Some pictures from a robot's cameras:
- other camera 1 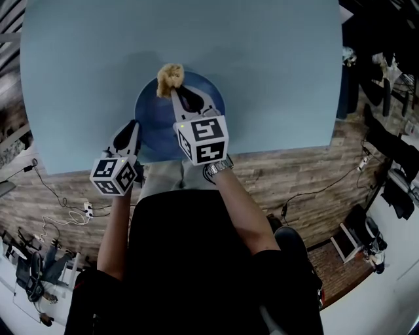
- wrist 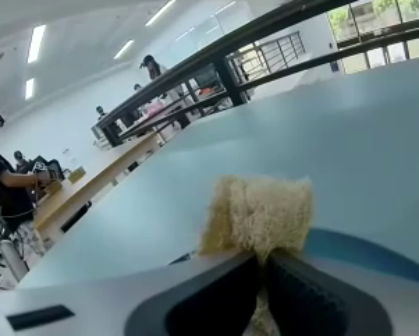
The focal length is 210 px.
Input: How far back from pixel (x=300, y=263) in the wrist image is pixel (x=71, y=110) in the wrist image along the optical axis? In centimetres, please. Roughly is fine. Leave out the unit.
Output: 514
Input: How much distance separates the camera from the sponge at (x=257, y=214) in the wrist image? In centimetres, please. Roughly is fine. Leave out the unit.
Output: 10
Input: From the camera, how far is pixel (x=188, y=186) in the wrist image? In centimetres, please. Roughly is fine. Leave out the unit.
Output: 37
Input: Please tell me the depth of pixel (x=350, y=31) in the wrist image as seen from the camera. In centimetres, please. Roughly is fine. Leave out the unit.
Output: 447
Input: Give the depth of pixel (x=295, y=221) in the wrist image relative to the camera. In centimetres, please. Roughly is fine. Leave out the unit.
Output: 10
